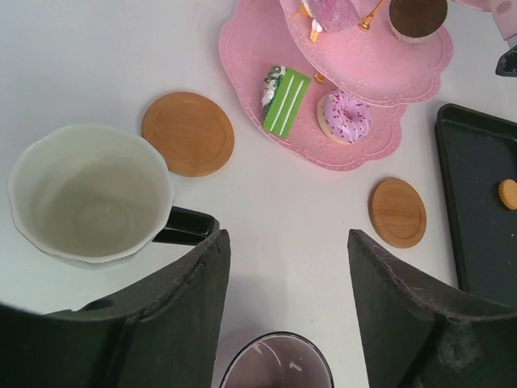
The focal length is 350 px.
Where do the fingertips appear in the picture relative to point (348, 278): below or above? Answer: Above.
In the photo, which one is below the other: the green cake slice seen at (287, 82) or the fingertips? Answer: The fingertips.
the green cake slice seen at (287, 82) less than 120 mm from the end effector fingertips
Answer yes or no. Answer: No.
